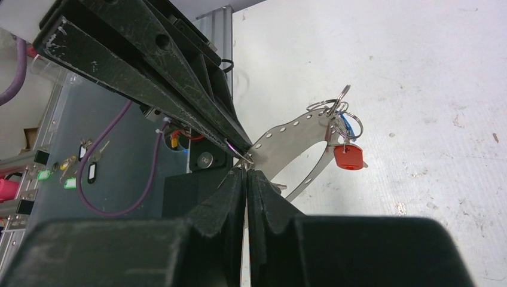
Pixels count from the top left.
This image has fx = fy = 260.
Would nudging the mount rail at (x=212, y=30) rightward in the camera's view give it more room from the red key at (x=348, y=156)?
(A) no
(B) yes
-> A
Sweeping your eyes across the image from right to left, which do you reach first, the red key at (x=348, y=156) or the mount rail at (x=212, y=30)?
(A) the mount rail
(B) the red key
-> B
If this scene were split into depth-ordered layers for compositing, would the layer for the mount rail at (x=212, y=30) sit above the layer for the red key at (x=348, y=156)?
(A) yes
(B) no
-> B
Suppose the lens is sharp at the distance of the mount rail at (x=212, y=30). Is the red key at (x=348, y=156) blurry from being in front of the focus or behind the focus?
(A) in front of the focus
(B) behind the focus
-> A
